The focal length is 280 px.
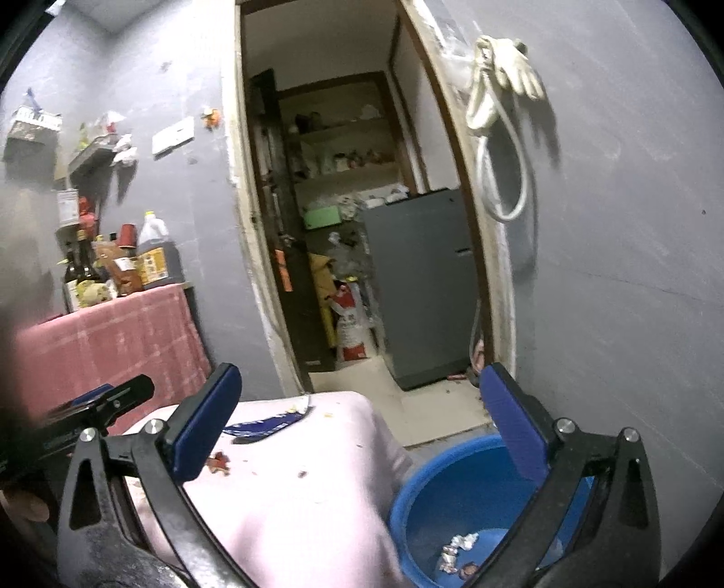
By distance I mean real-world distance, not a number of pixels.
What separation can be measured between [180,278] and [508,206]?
1.013 meters

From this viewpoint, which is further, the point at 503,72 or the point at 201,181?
the point at 201,181

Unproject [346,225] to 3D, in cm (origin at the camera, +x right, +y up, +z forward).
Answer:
(-6.6, 39.0, 173.6)

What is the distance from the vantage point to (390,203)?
1.081 metres

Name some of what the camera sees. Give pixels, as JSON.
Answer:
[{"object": "white glove", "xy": [516, 72]}]

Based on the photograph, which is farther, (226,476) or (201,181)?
(201,181)

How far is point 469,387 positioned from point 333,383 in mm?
733

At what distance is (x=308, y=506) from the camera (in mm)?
201

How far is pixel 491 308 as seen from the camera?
82.3cm

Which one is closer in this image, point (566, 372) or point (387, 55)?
point (566, 372)

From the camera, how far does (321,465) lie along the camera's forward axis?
260mm

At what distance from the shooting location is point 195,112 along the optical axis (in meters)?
0.664

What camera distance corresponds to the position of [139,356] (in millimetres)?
456

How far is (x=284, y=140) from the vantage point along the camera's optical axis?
1.496m

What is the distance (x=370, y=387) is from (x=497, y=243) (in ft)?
3.132

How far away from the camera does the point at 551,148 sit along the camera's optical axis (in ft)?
1.648

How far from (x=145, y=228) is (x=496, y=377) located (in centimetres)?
92.6

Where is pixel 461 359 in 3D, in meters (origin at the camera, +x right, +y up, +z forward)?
(0.488, -0.339, 1.203)
